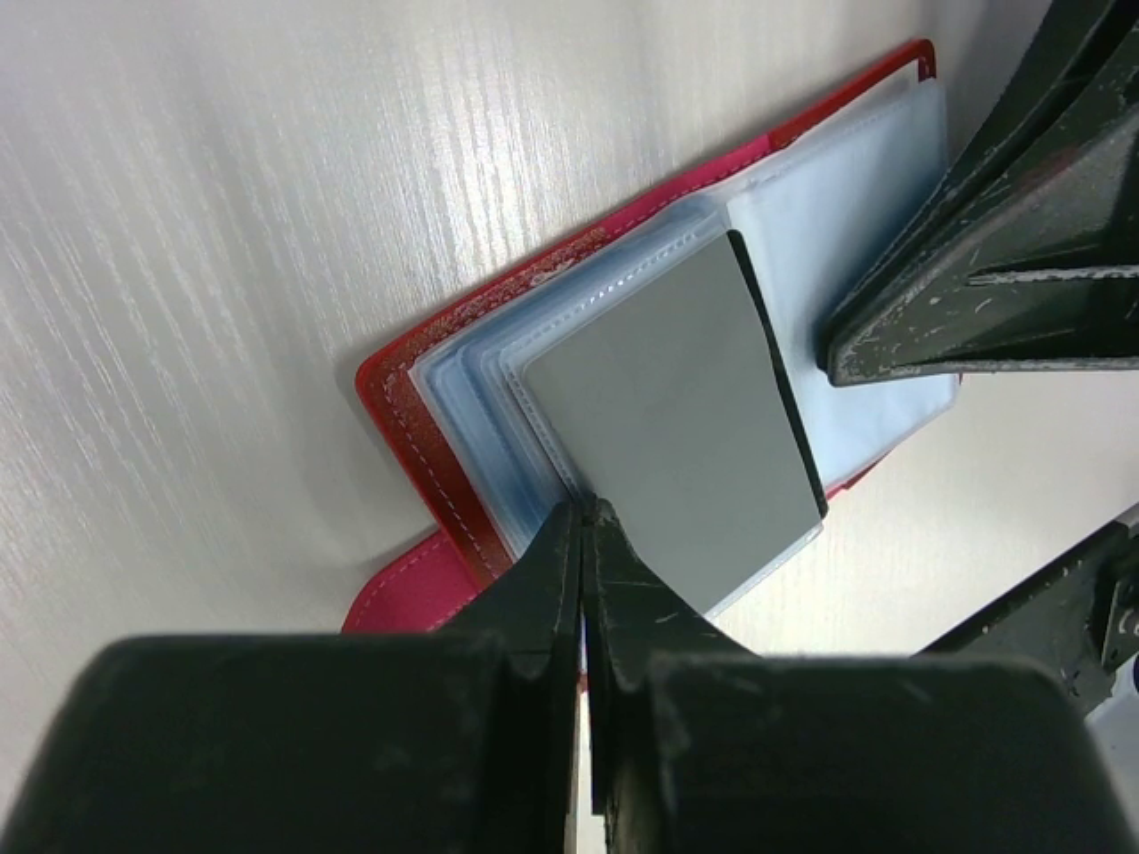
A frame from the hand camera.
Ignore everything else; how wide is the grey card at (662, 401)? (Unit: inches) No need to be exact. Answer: approx. 2 inches
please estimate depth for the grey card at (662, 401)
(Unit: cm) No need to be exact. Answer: approx. 15 centimeters
